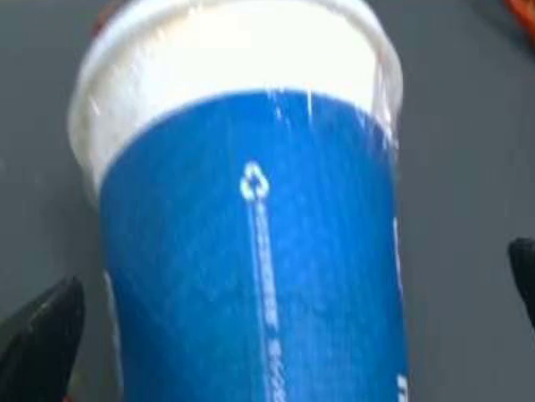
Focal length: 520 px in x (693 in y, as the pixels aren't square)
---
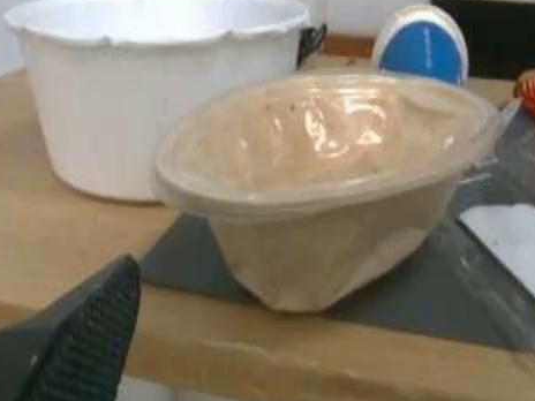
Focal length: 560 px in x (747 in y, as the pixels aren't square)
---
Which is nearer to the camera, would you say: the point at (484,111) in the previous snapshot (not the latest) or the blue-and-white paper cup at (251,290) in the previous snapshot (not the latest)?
The blue-and-white paper cup at (251,290) in the previous snapshot (not the latest)
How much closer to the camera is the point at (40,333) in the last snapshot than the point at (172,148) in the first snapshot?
1.4 inches
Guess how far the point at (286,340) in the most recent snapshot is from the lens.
Approximately 10.6 inches
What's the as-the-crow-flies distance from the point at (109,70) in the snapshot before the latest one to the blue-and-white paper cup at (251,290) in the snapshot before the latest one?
Approximately 2.6 inches
